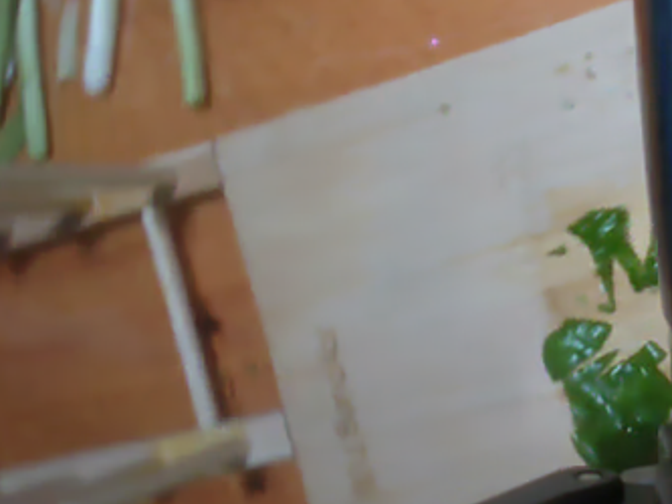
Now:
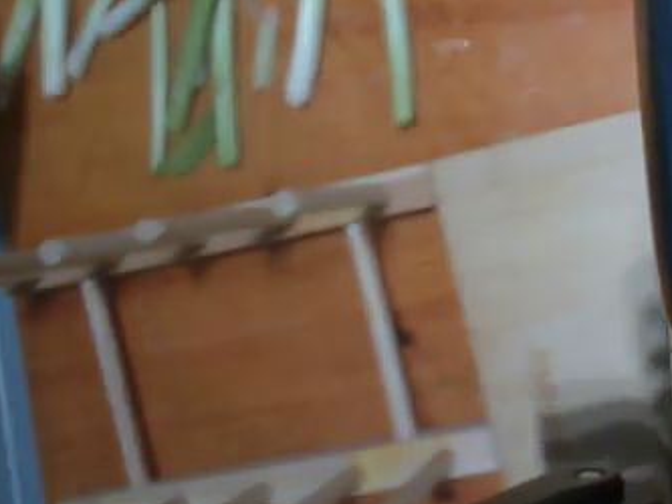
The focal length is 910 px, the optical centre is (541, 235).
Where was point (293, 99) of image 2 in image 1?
[91, 88]
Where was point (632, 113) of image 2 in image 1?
[413, 77]
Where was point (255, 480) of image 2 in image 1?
[70, 472]
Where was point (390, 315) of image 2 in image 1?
[189, 302]
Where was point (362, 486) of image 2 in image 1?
[162, 475]
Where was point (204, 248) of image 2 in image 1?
[12, 239]
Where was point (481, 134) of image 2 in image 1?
[273, 110]
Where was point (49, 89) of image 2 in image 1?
out of view
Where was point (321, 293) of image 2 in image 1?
[131, 282]
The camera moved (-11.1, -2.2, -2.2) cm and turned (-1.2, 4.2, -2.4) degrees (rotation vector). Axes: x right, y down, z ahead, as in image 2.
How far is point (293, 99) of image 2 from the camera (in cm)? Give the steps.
In image 1: (91, 88)
Lens distortion: small
With the camera's turn undone = (91, 88) rotated by (1.2, -4.2, 2.4) degrees = (10, 41)
Shift in x = 10 - 293 = -283 px
Pixels from centre = 10 - 541 = -531 px
Depth = (focal length * move right - pixels from centre * move ahead) / shift = (910 * (-11.1) - (-531) * (-2.2)) / (-283) = (-10101 - 1168.2) / (-283) = -11269.2 / (-283) = 39.8 cm
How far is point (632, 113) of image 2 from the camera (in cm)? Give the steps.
In image 1: (413, 77)
Lens distortion: small
With the camera's turn undone = (413, 77) rotated by (1.2, -4.2, 2.4) degrees = (351, 48)
Shift in x = 351 - 632 = -281 px
Pixels from centre = 351 - 541 = -190 px
Depth = (focal length * move right - pixels from centre * move ahead) / shift = (910 * (-11.1) - (-190) * (-2.2)) / (-281) = (-10101 - 418) / (-281) = -10519 / (-281) = 37.4 cm
